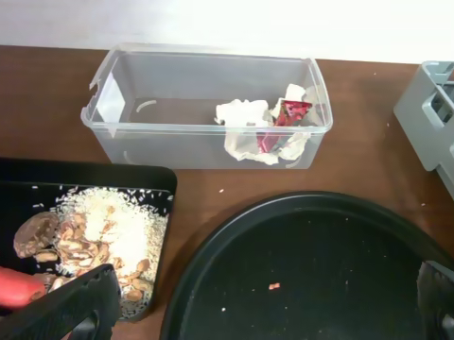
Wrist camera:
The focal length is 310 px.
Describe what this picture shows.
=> A brown table holds a black tray of food that looks like rice and brown pieces, a clear container with crumpled scraps, a large round black tray and part of a grey crate.
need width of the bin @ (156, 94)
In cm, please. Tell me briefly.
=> Best guess: 18.8 cm.
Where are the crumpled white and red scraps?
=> They are in the clear container.
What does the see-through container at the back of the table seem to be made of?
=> It seems to be made of clear plastic.
